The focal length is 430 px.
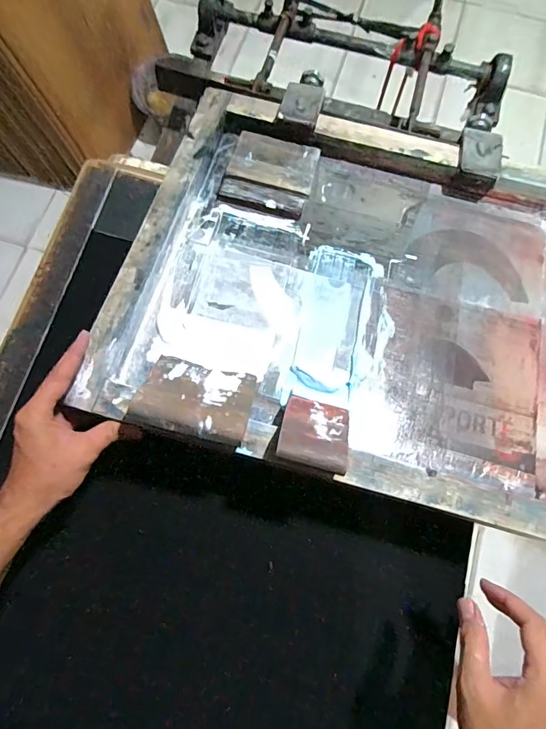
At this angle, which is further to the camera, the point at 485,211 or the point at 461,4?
the point at 461,4

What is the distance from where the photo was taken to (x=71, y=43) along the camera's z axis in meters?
1.183

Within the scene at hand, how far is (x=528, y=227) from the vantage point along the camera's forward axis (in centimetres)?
57.0

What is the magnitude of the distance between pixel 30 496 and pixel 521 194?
68.6cm

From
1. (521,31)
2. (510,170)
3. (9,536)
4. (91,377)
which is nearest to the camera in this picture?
(9,536)

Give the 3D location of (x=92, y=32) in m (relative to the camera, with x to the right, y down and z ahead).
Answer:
(-0.520, -0.954, 1.229)

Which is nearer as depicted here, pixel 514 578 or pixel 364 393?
pixel 364 393

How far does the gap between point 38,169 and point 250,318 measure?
136.9 centimetres

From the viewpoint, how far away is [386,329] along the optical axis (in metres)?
0.507

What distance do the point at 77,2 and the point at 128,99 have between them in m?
0.286

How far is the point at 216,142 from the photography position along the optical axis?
582mm

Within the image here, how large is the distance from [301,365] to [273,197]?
0.756ft

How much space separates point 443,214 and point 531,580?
1111 mm

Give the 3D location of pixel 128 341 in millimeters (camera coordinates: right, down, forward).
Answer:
(-155, -25, 457)

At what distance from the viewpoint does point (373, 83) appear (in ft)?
5.262

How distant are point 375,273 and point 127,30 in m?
1.354

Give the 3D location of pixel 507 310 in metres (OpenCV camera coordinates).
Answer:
(0.289, -0.066, 0.525)

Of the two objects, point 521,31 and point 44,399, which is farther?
point 521,31

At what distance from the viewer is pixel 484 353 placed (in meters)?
0.503

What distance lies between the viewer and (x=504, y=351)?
0.505m

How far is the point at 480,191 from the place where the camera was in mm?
571

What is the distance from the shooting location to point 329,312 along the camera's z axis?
1.681 feet

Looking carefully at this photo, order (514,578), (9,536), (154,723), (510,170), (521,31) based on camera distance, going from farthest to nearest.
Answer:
(521,31)
(514,578)
(510,170)
(154,723)
(9,536)
